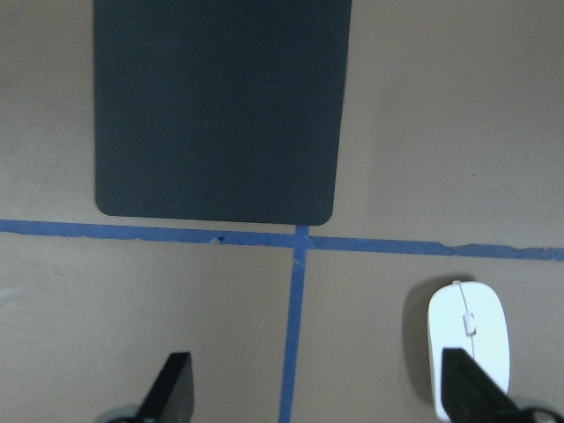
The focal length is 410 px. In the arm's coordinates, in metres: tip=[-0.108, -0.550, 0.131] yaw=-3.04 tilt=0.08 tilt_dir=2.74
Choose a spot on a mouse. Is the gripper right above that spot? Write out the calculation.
Mouse: at (467, 316)
Spot straight below the gripper: (288, 267)
Gap right in the image ≈ 0.123 m
Gap up in the image ≈ -0.035 m
Image right, in the arm's axes = (cos(yaw), sin(yaw)) = (cos(-3.04), sin(-3.04)) = (-0.995, -0.101)
Image up, in the arm's axes = (-sin(yaw), cos(yaw)) = (0.101, -0.995)
Move = gap right × image right + gap up × image up = 0.123 × (-0.995, -0.101) + (-0.035) × (0.101, -0.995) = (-0.126, 0.022) m
New position = tip + move = (-0.108, -0.550) + (-0.126, 0.022) = (-0.234, -0.528) m
Length of the move = √((-0.126)² + 0.022²) = 0.128 m
Lined up (within 0.02 m)? 0.128 ≥ 0.02, so no
